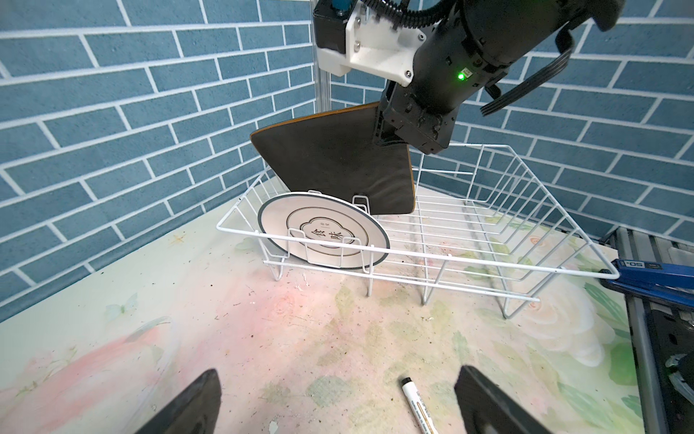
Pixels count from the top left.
- From the camera's view, is the gripper positioned to the right of the marker at (410, 391)?
- No
- In the camera's frame, what displacement brings the round plate at (329, 219) to where the marker at (410, 391) is? Give left/right, up/down and forward/back. (in millimeters)
- Right: 92mm, down: 178mm and back: 49mm
